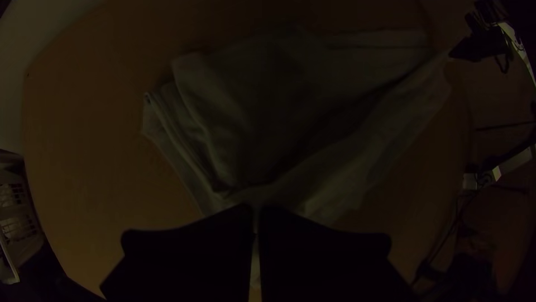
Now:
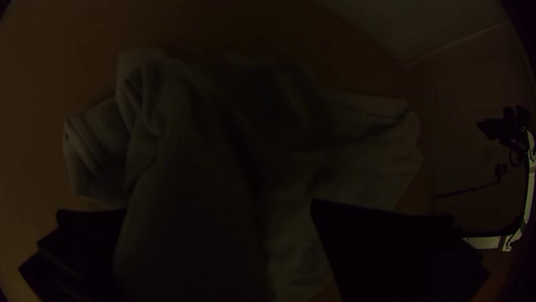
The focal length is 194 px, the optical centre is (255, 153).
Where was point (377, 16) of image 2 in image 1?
out of view
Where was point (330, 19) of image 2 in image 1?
out of view
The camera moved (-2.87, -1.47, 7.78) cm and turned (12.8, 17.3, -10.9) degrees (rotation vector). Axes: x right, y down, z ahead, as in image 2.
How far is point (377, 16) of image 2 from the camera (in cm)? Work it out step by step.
Match in image 1: out of view, so can't triangulate
Estimated depth ≈ 36.6 cm
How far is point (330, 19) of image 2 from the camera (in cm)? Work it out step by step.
Match in image 1: out of view, so can't triangulate
Estimated depth ≈ 27.2 cm
